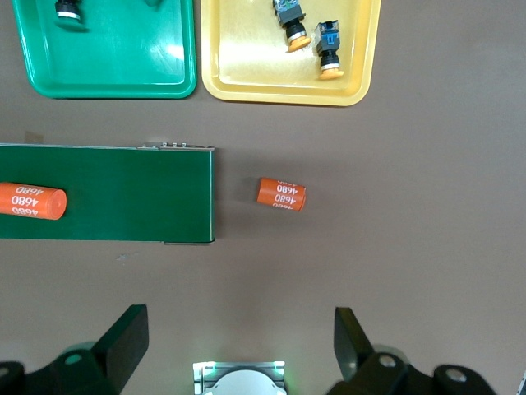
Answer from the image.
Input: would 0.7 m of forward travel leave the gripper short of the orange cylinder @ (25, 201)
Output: No.
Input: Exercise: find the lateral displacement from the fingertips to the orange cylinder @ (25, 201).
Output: 0.333 m to the left.
